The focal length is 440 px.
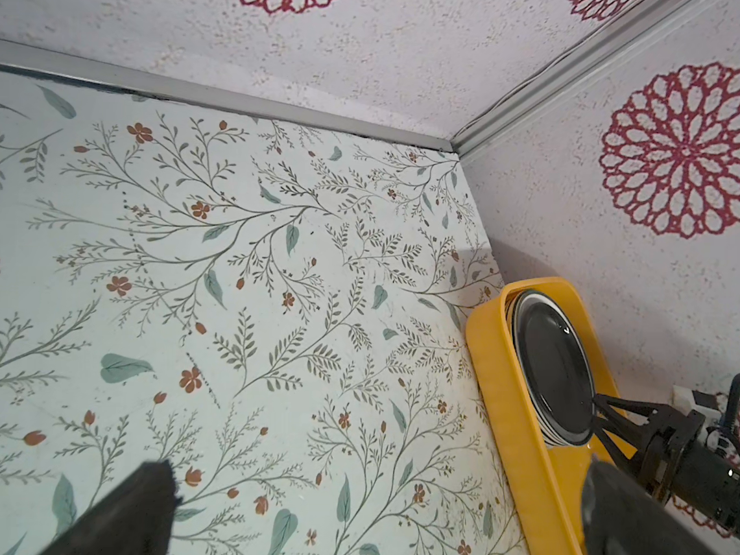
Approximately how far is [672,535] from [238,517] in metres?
0.31

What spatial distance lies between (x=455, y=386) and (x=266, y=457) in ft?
0.82

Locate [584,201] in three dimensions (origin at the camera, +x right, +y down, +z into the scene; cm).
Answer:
(32.7, -11.0, 65.0)

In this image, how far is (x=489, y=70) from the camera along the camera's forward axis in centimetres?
60.0

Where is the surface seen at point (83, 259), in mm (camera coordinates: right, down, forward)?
(-199, -13, 305)

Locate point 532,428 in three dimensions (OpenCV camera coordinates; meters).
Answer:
(0.174, 0.150, 0.478)

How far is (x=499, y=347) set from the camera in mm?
508

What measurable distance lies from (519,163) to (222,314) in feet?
1.82

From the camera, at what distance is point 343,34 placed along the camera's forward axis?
449 millimetres

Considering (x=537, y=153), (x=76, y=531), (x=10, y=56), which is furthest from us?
(x=537, y=153)

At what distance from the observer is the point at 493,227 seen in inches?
29.99

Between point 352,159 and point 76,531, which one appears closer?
point 76,531

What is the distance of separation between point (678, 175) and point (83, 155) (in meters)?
0.67

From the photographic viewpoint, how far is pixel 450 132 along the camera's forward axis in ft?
2.43

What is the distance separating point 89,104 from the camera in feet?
1.11

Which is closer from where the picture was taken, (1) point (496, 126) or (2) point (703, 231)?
(2) point (703, 231)

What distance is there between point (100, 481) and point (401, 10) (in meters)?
0.46

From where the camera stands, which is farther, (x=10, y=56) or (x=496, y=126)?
(x=496, y=126)

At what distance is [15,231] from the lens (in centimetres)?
28.3

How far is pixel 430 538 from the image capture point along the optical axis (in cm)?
43.2

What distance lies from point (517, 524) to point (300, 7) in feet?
1.87

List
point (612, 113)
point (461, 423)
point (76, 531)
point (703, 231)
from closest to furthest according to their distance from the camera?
point (76, 531) < point (461, 423) < point (703, 231) < point (612, 113)

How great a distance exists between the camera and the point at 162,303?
13.02 inches
